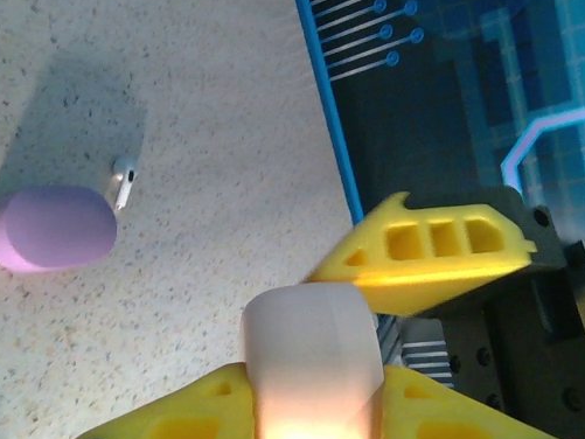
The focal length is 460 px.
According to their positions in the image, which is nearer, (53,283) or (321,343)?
(321,343)

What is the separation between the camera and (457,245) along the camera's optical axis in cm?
12.7

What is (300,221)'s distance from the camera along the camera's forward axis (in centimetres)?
49.0

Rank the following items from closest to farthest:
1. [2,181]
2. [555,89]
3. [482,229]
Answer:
[482,229] → [2,181] → [555,89]

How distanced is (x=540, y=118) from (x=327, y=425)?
1.976 feet

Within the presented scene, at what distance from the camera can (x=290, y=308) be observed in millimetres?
88

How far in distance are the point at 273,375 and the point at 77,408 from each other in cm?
20.2

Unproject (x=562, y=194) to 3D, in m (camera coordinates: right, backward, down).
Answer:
(0.351, -0.574, -0.033)

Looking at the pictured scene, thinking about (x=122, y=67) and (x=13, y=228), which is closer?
(x=13, y=228)

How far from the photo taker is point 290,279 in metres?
0.450

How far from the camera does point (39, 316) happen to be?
22.8 centimetres

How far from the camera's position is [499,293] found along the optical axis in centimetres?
15.2

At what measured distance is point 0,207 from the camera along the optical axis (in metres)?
0.205

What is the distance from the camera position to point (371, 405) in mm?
79

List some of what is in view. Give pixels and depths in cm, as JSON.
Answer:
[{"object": "purple case", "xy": [49, 229], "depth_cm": 21.3}, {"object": "pink charging case", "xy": [312, 376], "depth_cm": 7.9}]

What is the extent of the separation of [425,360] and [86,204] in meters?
0.610

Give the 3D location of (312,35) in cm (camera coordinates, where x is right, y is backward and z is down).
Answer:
(2.9, -64.8, -26.1)

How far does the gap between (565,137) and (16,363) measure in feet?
2.006
